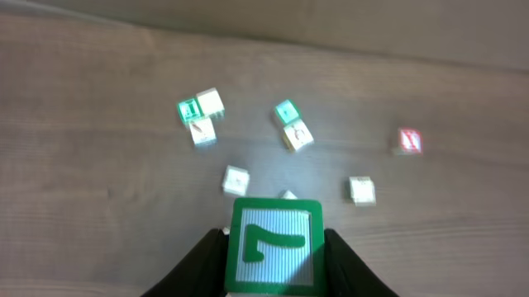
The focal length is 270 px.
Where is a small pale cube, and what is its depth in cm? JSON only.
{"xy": [237, 176], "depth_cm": 36.1}
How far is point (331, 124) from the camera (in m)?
0.42
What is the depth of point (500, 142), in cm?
44.0
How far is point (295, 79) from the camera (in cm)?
42.7
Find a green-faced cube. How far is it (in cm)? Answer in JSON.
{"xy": [287, 112], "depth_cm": 38.3}
